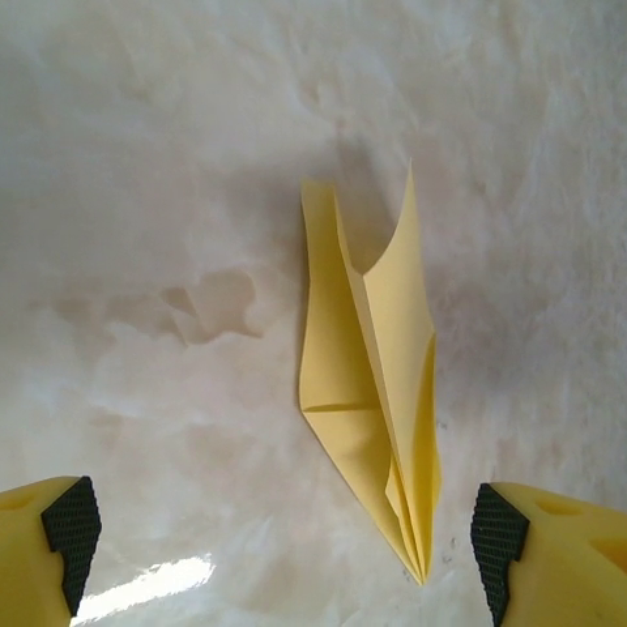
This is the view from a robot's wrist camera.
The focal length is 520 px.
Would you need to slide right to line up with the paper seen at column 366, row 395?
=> Yes
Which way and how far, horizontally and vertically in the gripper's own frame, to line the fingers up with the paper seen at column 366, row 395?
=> 38mm right, then 66mm down
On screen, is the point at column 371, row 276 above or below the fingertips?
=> Above
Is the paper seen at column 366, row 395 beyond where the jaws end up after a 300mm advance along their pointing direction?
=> No
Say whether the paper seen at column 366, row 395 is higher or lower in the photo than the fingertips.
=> Higher
